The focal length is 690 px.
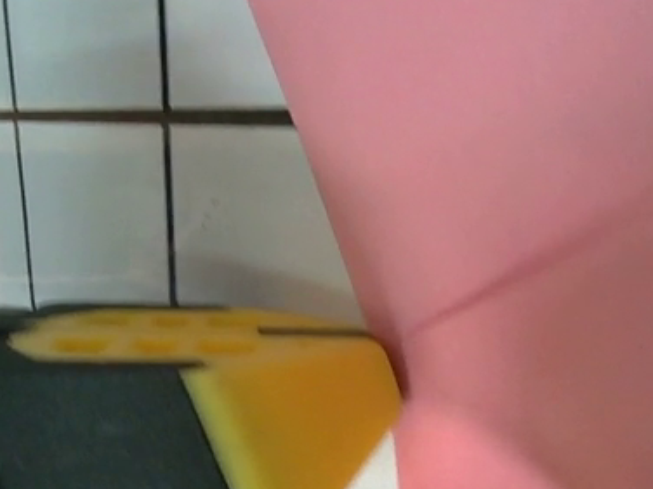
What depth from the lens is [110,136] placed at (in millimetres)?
196

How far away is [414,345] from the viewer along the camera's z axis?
122mm

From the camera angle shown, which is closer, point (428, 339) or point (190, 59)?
point (428, 339)

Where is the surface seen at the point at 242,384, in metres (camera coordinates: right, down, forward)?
(-0.012, 0.021, 0.100)

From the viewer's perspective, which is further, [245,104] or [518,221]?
[245,104]

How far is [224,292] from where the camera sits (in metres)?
0.164

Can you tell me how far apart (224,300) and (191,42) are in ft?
0.197

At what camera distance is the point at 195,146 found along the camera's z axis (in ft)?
0.546

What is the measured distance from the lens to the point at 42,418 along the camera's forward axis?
9.6cm

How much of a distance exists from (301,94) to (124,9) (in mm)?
72

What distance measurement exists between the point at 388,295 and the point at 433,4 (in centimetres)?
4.9

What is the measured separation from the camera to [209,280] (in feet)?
0.551

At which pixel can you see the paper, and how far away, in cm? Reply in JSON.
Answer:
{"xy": [584, 186], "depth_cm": 9.6}

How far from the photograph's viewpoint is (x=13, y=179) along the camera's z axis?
25.5cm

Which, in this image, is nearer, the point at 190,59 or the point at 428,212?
the point at 428,212

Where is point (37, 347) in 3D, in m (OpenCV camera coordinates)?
(-0.046, 0.017, 0.109)

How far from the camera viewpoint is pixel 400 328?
0.124 meters

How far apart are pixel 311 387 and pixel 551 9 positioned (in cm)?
6.6
